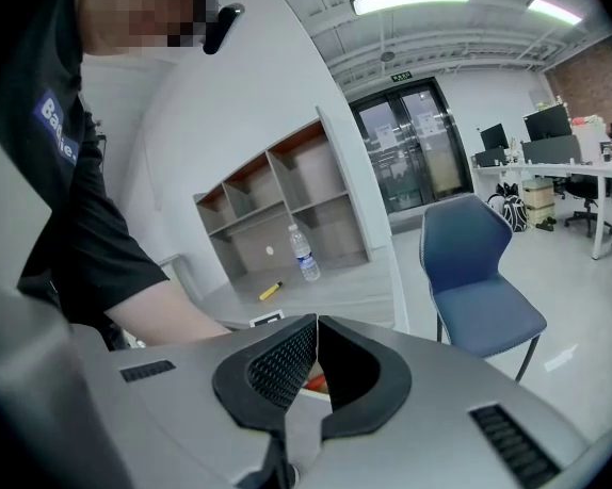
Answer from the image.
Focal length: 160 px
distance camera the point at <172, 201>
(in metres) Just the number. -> 1.213
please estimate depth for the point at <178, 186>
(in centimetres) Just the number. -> 110.3
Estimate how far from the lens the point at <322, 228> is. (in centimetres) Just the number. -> 74.2
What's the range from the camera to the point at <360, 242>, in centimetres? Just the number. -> 69.2
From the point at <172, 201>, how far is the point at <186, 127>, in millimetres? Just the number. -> 664
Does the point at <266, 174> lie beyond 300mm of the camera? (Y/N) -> Y
